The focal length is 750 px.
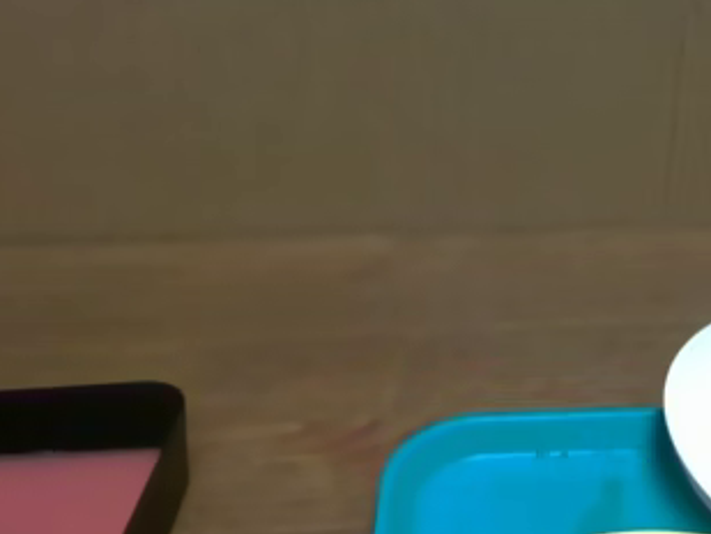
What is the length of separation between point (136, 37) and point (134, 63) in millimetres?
18

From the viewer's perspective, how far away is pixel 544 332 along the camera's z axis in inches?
17.77

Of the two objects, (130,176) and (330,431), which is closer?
(330,431)

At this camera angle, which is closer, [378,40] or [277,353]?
[277,353]

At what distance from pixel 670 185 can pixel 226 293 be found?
0.351 metres

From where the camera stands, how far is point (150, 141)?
61.5cm

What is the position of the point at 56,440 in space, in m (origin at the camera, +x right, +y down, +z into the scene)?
(-0.143, 0.086, 0.390)

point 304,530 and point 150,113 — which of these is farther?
point 150,113

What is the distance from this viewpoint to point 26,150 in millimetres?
634

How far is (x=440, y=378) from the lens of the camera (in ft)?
1.380

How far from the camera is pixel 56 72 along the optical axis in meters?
0.602

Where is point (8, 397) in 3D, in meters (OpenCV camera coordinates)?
(-0.162, 0.063, 0.387)

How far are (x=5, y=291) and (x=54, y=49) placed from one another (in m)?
0.177

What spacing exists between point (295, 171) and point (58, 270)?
19.2 centimetres

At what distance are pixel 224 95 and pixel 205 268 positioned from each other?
128 mm

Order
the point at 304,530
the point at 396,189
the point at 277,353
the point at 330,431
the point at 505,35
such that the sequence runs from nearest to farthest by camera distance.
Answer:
the point at 304,530, the point at 330,431, the point at 277,353, the point at 505,35, the point at 396,189

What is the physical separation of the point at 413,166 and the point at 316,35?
0.384ft

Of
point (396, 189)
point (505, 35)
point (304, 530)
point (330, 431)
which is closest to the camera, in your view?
point (304, 530)

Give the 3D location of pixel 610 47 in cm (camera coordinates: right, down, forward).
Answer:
(18.6, -16.1, 53.5)

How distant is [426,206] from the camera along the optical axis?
607 millimetres

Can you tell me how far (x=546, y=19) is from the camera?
0.533 m

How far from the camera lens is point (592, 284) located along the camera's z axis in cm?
50.0

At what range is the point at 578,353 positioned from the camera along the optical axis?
42.5 cm
